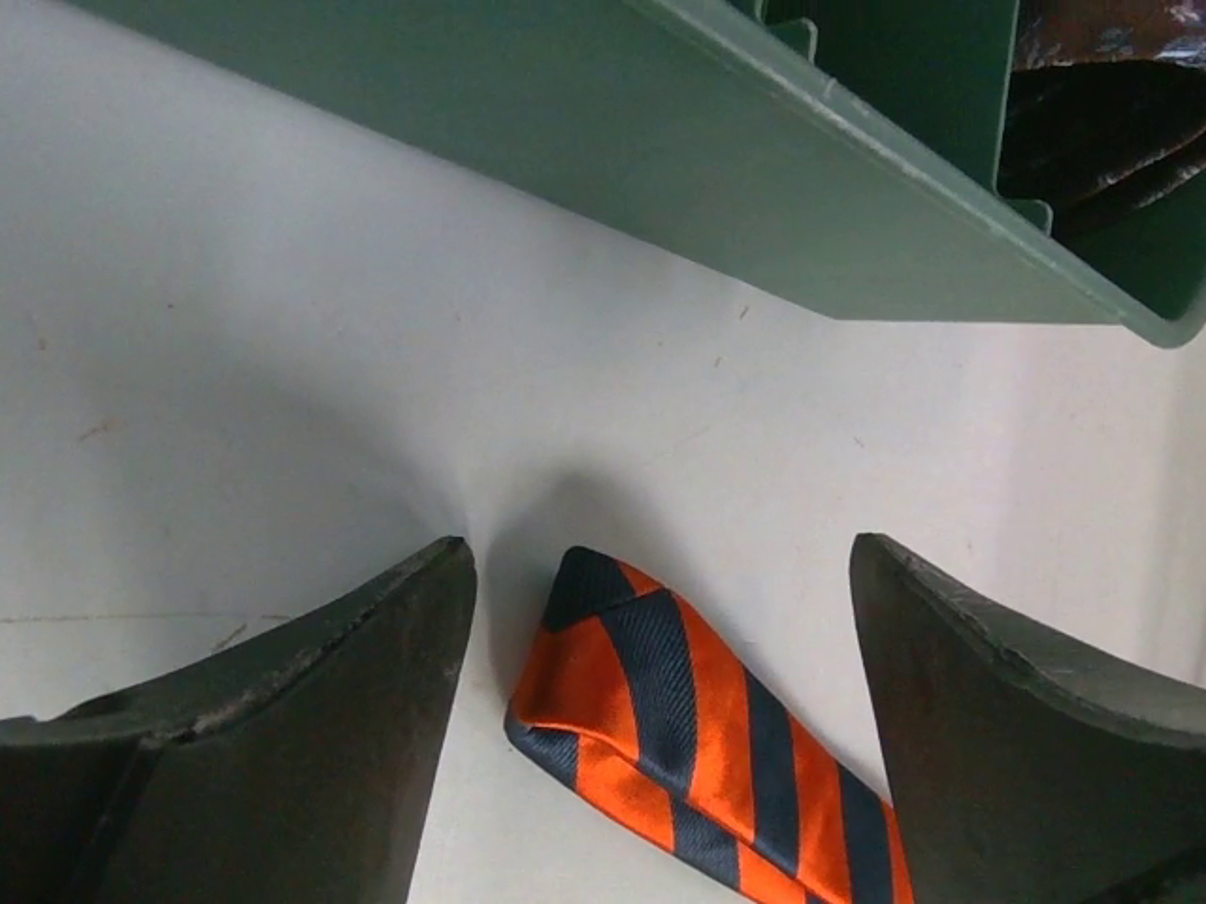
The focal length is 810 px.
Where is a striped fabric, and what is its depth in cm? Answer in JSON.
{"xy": [641, 716], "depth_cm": 15.4}
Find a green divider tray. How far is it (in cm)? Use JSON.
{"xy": [652, 112], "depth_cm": 9.9}
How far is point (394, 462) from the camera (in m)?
0.144
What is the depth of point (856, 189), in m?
0.108
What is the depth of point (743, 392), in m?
0.198
